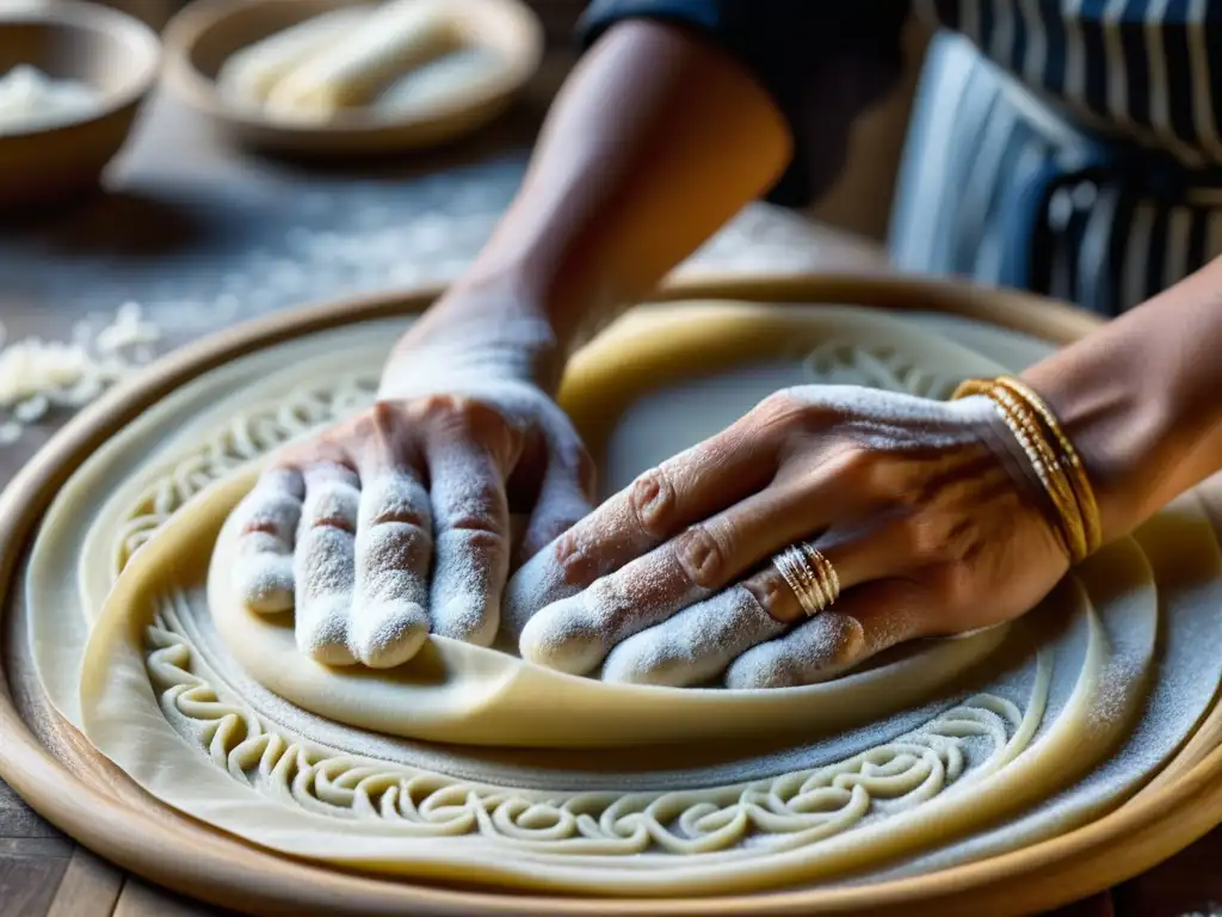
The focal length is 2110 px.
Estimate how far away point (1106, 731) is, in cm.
59.6
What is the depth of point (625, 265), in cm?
78.4
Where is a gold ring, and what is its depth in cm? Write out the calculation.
Position in the image: (808, 576)
Edges: (788, 547), (828, 605)
Size in the image = sqrt((828 - 788)^2 + (605 - 547)^2) = 70 px
True size: about 2.1 cm
Distance from the camera = focal length * true size / size in the image = 2110 * 2.1 / 70 = 63.3 cm
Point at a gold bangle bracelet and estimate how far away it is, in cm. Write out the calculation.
Position in the image: (1045, 460)
Edges: (999, 379), (1097, 548)
Size in the image = sqrt((1097 - 999)^2 + (548 - 379)^2) = 195 px
True size: about 6.0 cm
Distance from the camera = focal length * true size / size in the image = 2110 * 6.0 / 195 = 64.9 cm
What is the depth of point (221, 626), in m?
0.64
